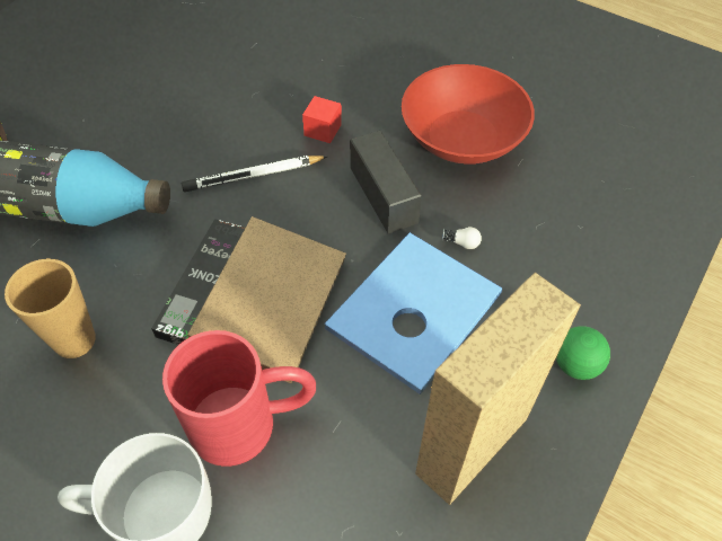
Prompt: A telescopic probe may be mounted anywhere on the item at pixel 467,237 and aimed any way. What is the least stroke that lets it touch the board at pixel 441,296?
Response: 11 millimetres

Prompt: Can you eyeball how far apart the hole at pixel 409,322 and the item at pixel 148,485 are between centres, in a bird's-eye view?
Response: 241 millimetres

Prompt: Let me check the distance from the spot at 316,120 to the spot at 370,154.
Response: 82 millimetres

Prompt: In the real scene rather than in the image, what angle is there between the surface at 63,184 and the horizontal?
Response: 37 degrees

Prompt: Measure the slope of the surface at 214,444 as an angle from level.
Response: 90 degrees

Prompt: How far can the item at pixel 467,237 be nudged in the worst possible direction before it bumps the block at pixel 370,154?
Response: 26 millimetres

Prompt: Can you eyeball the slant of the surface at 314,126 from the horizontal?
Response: 90 degrees

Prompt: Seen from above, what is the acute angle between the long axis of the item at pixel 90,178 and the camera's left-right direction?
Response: 9 degrees

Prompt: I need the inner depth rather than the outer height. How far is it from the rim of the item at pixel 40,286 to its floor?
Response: 80 millimetres

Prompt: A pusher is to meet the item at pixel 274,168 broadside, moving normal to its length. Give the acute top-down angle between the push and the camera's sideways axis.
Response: 73 degrees

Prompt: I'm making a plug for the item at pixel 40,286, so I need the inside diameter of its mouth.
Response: 47 millimetres

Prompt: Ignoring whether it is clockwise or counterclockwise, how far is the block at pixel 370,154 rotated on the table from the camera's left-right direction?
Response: 67 degrees

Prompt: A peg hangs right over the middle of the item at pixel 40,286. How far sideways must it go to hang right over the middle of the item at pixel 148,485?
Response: 176 millimetres

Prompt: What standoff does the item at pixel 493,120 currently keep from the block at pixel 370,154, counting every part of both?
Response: 26 millimetres

